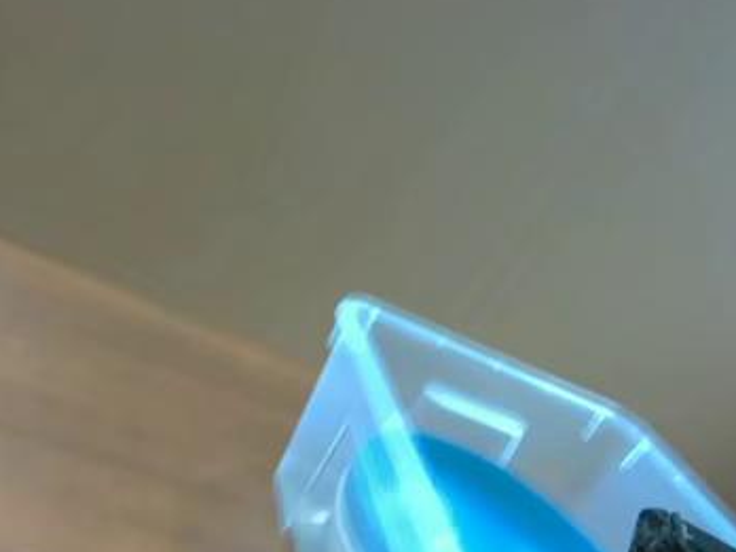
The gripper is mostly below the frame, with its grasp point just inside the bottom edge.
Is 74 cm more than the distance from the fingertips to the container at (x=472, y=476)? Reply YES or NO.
YES

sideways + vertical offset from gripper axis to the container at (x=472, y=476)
11.9 cm to the right, then 25.2 cm down

